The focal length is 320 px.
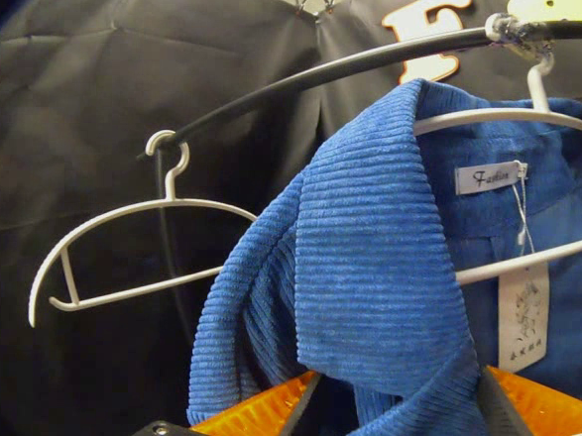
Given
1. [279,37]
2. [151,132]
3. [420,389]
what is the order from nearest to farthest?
[420,389]
[151,132]
[279,37]

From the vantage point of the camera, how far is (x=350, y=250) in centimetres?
10.4

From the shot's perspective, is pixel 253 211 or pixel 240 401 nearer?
pixel 240 401

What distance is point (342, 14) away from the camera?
2.989 ft

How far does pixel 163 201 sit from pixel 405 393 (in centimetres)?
31.9

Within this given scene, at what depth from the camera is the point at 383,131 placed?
11.0cm

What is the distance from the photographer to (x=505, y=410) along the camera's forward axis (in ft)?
0.231

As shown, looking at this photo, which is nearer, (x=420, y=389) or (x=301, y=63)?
(x=420, y=389)

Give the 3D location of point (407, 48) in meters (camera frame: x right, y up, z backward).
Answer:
(0.071, 0.139, -0.185)

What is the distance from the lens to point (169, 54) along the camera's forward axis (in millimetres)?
574

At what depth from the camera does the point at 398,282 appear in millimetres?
95

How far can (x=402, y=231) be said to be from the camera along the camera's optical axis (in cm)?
9.6

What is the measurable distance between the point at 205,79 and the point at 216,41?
0.143 metres

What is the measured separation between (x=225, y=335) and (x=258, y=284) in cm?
2.7

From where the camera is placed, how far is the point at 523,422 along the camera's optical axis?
0.060 metres

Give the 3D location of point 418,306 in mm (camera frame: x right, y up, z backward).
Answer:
(39, -32, -91)

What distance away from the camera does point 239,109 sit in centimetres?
27.7

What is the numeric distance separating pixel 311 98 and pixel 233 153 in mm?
356

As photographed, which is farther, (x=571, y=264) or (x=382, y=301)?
(x=571, y=264)

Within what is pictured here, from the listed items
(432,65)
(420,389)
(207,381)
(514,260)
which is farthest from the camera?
(432,65)

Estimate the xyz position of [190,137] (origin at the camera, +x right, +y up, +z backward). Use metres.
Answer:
(-0.114, 0.097, -0.326)

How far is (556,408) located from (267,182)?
29.25 inches

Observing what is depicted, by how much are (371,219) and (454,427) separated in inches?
4.30
